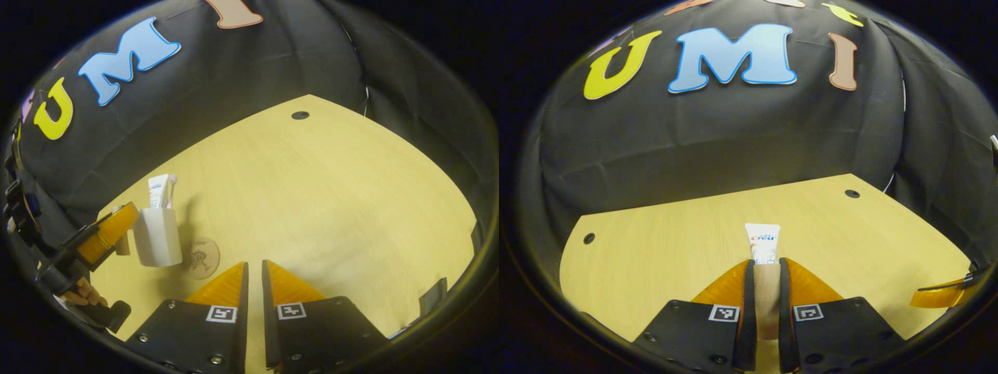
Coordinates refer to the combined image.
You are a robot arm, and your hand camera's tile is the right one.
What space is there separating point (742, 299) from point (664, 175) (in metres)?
0.523

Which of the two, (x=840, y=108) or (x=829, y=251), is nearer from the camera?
(x=829, y=251)

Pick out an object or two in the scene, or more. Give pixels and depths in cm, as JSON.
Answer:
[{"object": "toothpaste tube", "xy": [762, 242], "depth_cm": 15.8}]

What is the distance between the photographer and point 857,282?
0.211 m

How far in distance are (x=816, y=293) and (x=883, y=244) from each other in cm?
35.1

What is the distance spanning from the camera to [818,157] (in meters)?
0.604

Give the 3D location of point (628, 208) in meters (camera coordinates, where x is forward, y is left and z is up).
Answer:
(0.521, 0.473, -0.094)

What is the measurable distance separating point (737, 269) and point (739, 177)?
47.1 cm

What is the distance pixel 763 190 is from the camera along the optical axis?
595mm

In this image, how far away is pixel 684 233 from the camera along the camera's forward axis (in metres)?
0.407

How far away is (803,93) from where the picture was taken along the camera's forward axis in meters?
0.463

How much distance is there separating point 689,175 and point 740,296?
502 mm

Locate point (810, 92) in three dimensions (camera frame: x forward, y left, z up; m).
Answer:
(0.465, -0.208, 0.374)

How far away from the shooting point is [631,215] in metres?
0.470

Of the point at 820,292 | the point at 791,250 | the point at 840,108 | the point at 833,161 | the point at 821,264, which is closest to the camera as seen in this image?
the point at 820,292

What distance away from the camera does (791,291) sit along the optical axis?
0.088m

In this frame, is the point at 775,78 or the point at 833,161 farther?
the point at 833,161

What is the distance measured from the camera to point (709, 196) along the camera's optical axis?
22.69 inches
